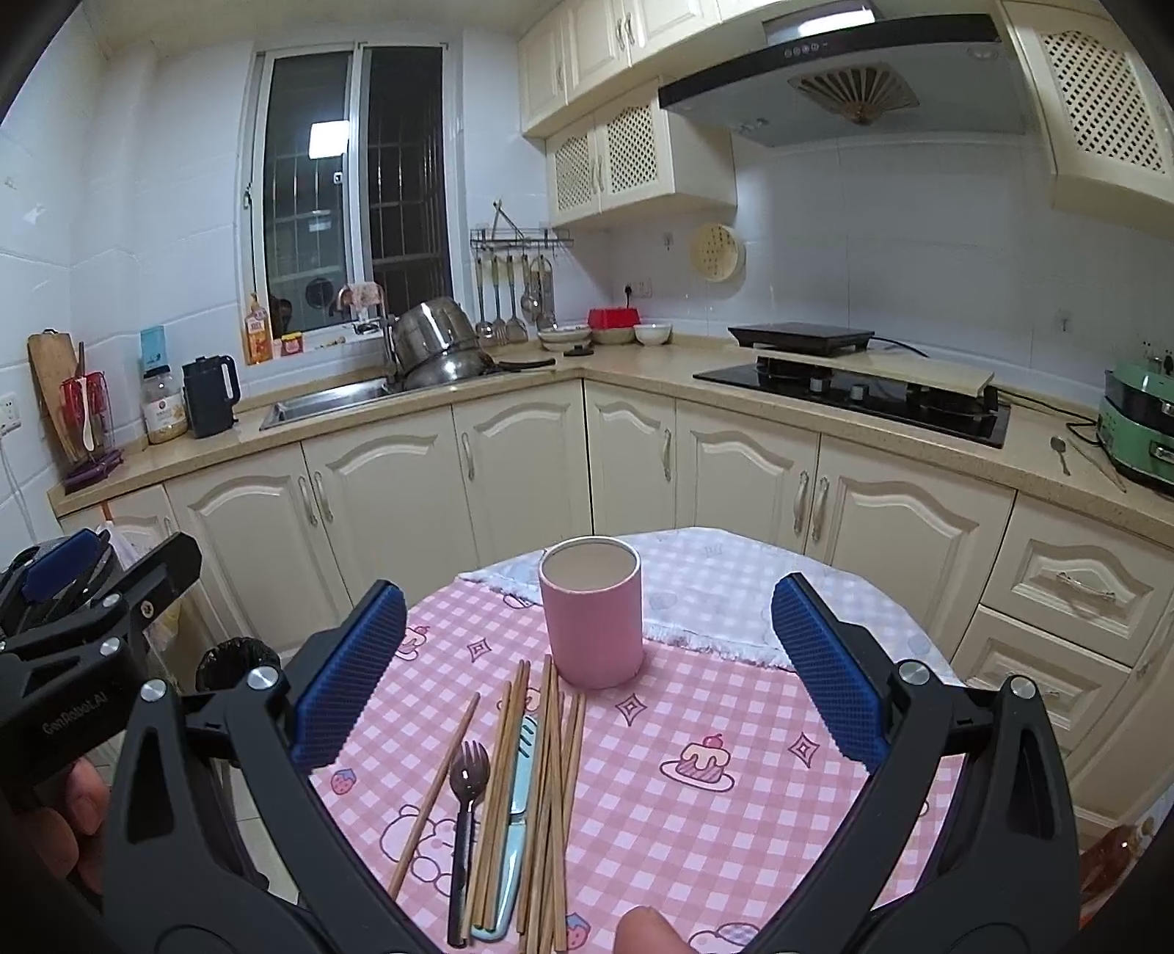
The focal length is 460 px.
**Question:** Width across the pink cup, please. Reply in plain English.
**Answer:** Close to 76 millimeters.

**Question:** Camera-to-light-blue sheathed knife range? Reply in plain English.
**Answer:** It's 211 millimeters away.

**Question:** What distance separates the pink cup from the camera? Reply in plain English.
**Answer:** Maybe 379 millimeters.

